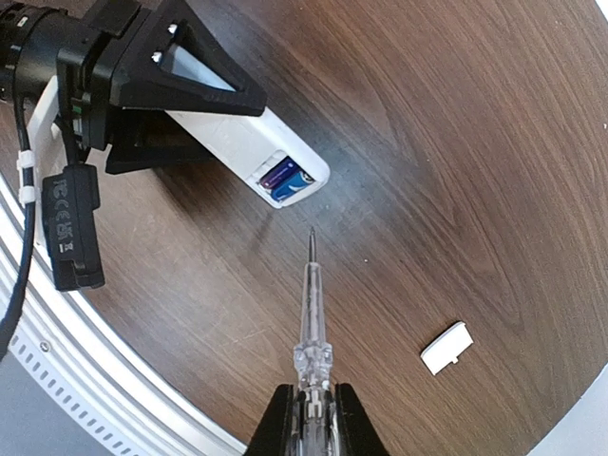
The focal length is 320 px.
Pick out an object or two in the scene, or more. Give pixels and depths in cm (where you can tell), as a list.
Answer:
- cover [446,348]: 25.7 cm
- batteries [285,179]: 18.9 cm
- clear-handled screwdriver [311,304]

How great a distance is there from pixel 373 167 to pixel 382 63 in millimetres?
85

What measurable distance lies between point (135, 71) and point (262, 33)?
141 millimetres

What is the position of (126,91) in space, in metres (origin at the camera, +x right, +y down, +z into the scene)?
(-0.074, -0.055, 0.109)

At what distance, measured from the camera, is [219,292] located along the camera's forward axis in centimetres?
23.1

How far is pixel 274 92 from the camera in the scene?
219 mm

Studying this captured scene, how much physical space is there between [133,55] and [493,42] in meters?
0.298

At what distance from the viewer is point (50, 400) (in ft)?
0.715

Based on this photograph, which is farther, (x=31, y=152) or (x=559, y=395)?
(x=559, y=395)

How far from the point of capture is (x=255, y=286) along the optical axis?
23.4 cm

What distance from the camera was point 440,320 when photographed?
0.259m

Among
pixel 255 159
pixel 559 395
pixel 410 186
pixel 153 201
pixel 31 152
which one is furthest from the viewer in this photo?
pixel 559 395

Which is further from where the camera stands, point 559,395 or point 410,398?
point 559,395

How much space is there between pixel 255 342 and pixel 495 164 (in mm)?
253

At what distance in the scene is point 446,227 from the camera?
249 millimetres

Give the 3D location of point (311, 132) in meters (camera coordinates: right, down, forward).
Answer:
(0.002, -0.067, 0.226)

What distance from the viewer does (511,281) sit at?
0.265 m

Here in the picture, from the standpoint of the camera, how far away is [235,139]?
0.177 m
